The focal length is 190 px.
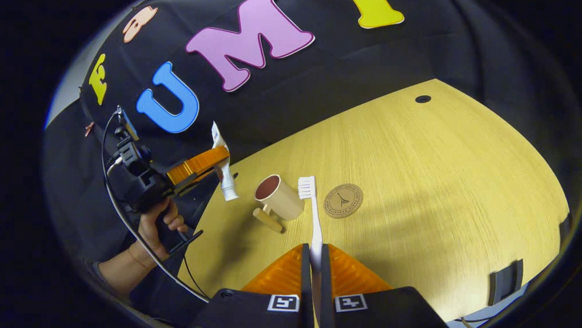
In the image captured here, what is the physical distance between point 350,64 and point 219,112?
0.536 m

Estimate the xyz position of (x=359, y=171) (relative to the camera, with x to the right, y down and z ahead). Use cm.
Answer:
(15.8, 1.9, 40.1)

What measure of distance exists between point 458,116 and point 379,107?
0.287 metres

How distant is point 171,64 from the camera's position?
483mm

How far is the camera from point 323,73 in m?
0.558

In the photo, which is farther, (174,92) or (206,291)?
(174,92)

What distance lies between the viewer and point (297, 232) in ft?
1.247

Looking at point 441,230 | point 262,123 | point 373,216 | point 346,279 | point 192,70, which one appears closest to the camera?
point 346,279

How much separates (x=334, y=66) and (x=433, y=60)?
0.399 meters

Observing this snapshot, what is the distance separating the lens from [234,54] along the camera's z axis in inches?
19.51

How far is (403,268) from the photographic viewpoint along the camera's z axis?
187 millimetres

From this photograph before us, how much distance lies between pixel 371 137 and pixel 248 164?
0.560 metres

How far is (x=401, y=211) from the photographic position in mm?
262

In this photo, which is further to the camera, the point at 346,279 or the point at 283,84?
the point at 283,84

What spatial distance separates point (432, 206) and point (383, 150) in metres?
0.210

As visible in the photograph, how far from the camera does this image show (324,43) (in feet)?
1.537

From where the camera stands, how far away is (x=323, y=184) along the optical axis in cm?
44.6

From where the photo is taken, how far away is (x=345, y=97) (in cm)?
62.5

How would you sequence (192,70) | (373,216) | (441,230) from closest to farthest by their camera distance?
(441,230) → (373,216) → (192,70)

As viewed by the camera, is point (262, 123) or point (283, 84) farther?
point (262, 123)

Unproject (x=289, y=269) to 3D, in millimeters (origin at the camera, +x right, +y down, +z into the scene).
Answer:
(-3, 79, 104)

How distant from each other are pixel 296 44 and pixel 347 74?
214 mm

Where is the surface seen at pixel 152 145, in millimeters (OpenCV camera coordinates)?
(-749, -117, 776)
